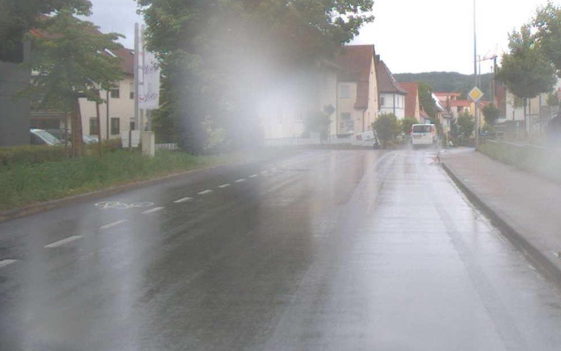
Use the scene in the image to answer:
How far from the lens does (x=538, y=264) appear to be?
385 inches

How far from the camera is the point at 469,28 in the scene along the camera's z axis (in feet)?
144

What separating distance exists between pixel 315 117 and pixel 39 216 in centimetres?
6189

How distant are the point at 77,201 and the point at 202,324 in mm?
9899

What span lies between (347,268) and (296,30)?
98.1 ft

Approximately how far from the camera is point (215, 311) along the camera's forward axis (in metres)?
7.59

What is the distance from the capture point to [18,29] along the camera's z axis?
1298cm

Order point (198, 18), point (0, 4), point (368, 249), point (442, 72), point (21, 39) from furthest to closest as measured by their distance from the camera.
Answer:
point (442, 72) > point (198, 18) > point (21, 39) > point (0, 4) > point (368, 249)

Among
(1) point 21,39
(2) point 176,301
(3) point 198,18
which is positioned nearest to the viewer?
(2) point 176,301

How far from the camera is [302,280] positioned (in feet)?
29.0

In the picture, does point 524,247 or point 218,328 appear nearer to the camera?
point 218,328

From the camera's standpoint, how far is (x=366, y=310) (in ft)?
24.7

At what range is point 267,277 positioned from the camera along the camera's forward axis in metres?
9.12

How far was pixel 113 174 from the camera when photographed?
67.5ft

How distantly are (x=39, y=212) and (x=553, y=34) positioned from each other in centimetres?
1989

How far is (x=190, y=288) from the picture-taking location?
8.49 m

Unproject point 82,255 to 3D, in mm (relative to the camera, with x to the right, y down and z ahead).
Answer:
(-4557, 1744, 22404)

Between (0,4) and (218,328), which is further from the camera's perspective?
(0,4)

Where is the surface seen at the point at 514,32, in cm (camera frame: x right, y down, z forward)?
(1205, -701, 4639)

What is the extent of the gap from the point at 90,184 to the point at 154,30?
23.0m

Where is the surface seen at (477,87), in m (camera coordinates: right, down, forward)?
(9.57, -4.07, 44.31)

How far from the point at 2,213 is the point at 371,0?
31.6 meters

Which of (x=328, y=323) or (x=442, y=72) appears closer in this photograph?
(x=328, y=323)
